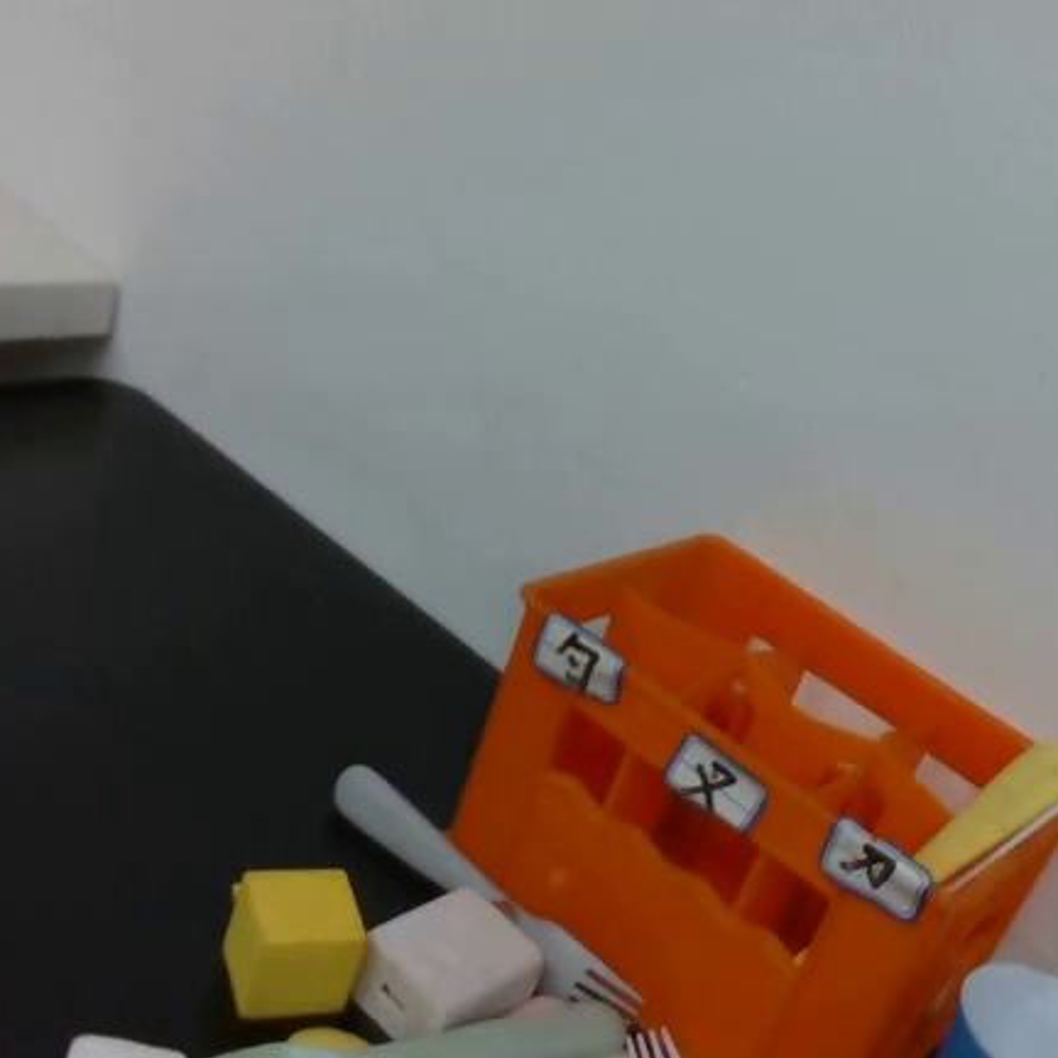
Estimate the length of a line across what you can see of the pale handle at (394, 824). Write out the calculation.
Actual size ≈ 6.8 cm
Endpoints: (340, 776), (464, 887)
Size in pixels = √((464 − 340)² + (887 − 776)²) = 166 px
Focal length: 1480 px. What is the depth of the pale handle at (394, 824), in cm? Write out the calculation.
Depth = focal length × actual size ÷ size in pixels = 1480 × 6.8 ÷ 166 = 60.6 cm
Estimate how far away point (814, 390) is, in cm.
61.7
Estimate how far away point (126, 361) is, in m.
0.856
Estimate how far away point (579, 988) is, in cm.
57.0
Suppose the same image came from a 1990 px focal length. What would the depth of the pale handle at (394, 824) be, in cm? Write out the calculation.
Depth = focal length × actual size ÷ size in pixels = 1990 × 6.8 ÷ 166 = 81.5 cm
